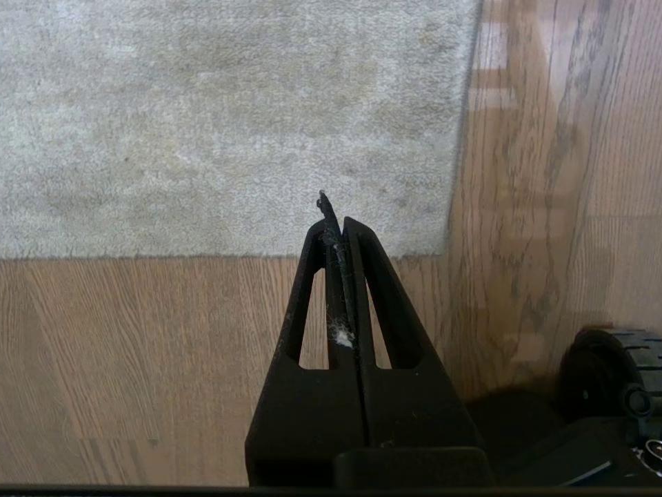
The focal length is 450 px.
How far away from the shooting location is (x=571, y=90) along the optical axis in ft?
1.491

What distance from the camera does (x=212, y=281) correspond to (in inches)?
20.36

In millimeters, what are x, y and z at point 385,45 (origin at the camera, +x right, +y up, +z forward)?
(50, 187, 420)

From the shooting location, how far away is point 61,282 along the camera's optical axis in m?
0.512

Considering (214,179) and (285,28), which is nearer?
(285,28)

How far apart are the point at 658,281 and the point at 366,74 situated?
413 millimetres

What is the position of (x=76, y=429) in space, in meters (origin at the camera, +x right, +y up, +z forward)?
(-0.357, -0.254, 0.599)

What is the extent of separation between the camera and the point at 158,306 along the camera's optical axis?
0.527 metres

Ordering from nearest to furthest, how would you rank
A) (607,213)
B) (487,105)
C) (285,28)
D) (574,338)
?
(285,28), (487,105), (607,213), (574,338)

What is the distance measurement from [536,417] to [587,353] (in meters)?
0.093

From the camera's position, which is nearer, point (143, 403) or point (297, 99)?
point (297, 99)

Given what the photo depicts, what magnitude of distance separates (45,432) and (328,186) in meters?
0.533

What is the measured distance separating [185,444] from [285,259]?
12.48 inches

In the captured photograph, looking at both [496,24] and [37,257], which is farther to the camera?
[37,257]

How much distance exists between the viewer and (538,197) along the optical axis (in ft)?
1.626

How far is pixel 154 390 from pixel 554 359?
515 millimetres

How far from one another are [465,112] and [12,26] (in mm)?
442

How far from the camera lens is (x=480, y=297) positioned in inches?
21.30

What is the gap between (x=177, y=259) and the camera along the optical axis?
1.649ft

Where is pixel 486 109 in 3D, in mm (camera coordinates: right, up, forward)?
(154, 139, 460)

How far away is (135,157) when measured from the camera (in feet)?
1.482

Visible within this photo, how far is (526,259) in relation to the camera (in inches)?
20.59

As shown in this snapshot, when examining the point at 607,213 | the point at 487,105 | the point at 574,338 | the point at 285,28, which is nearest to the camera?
the point at 285,28
